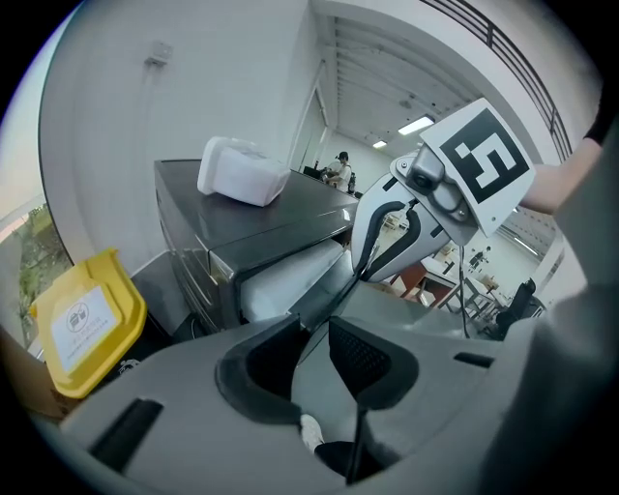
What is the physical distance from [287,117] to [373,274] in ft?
6.260

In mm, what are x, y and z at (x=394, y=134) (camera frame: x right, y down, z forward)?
(2257, -3024, 3108)

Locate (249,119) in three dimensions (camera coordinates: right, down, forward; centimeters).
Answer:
(-44.6, -89.9, 80.0)

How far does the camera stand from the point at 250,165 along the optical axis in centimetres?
15.8

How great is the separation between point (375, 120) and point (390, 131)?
56.6 centimetres

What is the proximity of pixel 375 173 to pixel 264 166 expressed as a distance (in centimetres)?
574.7

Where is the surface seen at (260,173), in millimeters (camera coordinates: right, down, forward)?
(-64, -90, 166)

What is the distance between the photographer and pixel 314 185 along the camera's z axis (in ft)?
1.659

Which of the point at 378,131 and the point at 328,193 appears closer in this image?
the point at 328,193

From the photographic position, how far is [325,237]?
192 millimetres

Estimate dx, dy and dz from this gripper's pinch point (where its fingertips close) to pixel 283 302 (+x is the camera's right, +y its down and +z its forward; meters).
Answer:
(-0.033, -0.002, 0.015)

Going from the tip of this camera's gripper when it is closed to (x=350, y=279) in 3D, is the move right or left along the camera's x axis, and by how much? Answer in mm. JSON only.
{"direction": "right", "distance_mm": 34}

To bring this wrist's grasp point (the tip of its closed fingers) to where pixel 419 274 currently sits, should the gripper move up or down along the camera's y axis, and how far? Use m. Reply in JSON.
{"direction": "down", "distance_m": 0.258}

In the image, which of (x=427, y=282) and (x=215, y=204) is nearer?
(x=215, y=204)

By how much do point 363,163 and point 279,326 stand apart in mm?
5818

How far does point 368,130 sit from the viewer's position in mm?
3526

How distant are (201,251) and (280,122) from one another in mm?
1736

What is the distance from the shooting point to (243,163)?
0.155m

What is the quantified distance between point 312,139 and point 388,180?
4234 millimetres

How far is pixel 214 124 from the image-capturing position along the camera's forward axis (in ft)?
1.858

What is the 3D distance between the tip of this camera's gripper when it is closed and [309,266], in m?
0.058

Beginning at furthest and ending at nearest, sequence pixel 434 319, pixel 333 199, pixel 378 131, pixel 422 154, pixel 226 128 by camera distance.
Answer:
pixel 378 131 > pixel 434 319 > pixel 226 128 > pixel 333 199 > pixel 422 154

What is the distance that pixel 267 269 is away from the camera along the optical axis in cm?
14.6

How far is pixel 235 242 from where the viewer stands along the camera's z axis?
123 millimetres

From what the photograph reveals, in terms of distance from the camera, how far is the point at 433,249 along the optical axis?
11.8cm

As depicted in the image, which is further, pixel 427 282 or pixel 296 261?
pixel 427 282

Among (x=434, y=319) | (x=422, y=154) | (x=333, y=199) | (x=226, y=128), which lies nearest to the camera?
(x=422, y=154)
